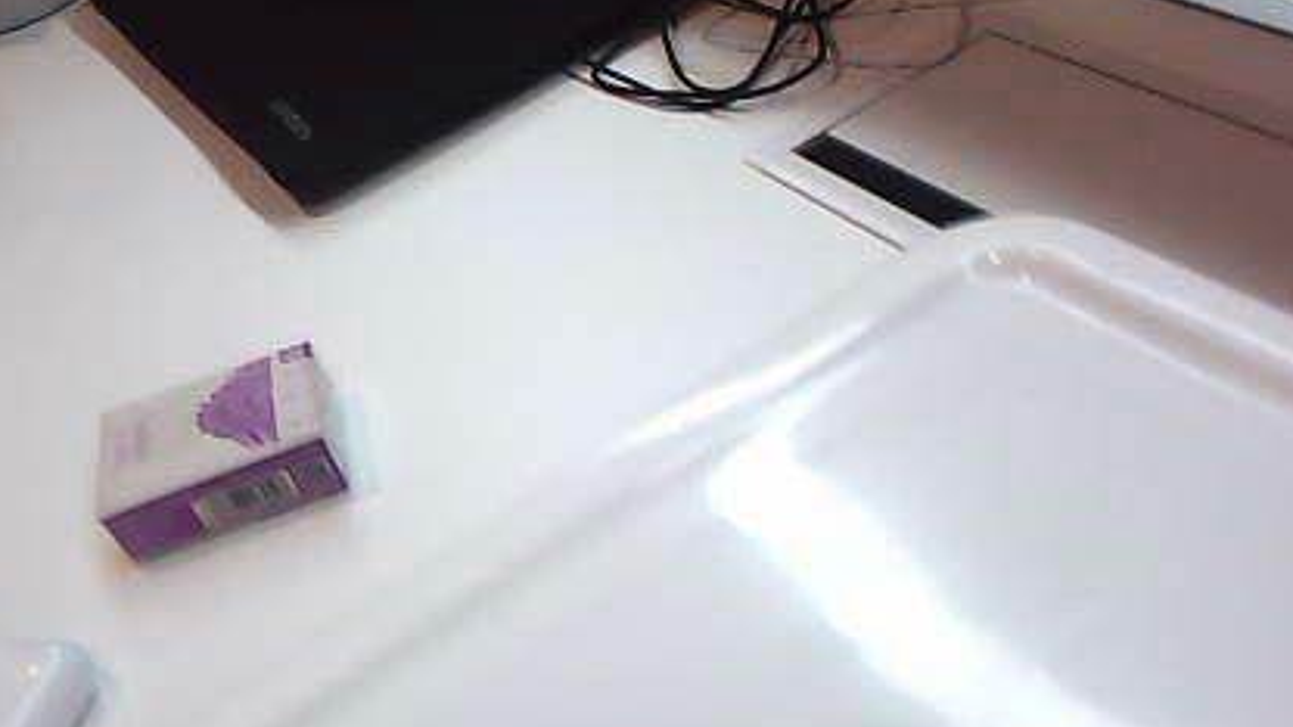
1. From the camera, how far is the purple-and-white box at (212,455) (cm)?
Roughly 43.9 centimeters.
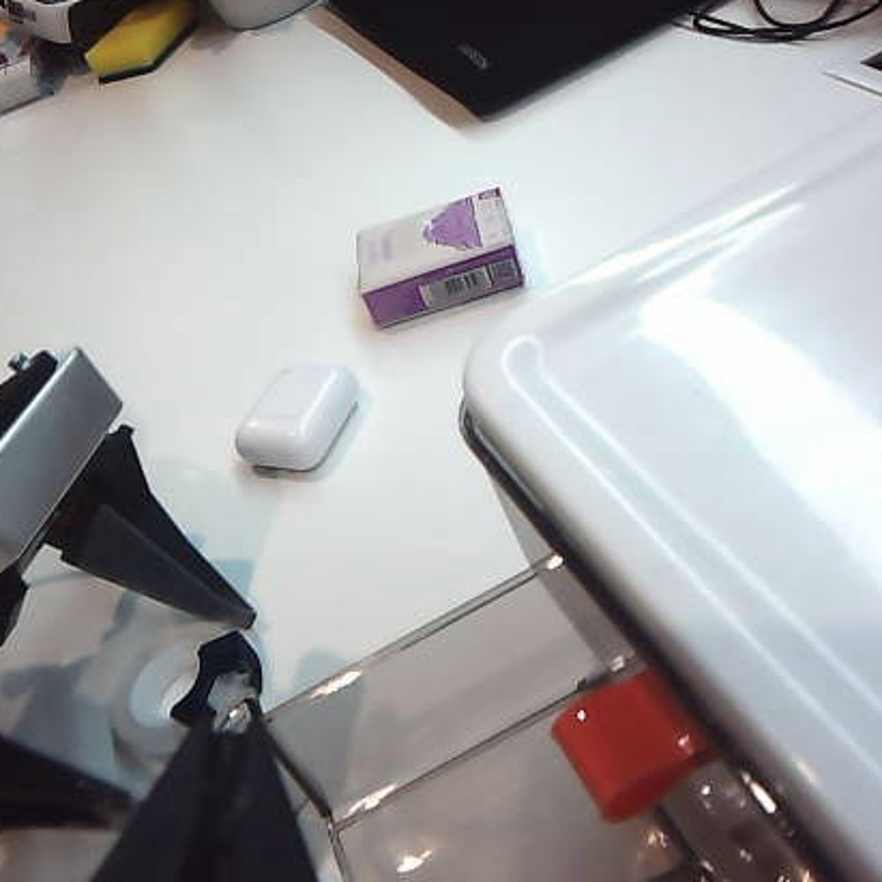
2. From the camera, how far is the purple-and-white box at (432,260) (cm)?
Roughly 45.1 centimeters.
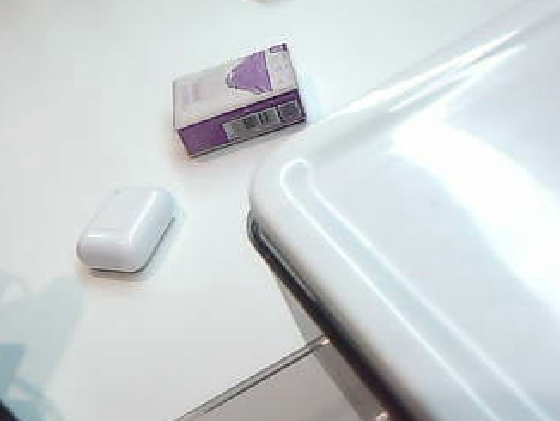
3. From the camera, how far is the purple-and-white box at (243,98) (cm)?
Roughly 44.9 centimeters.
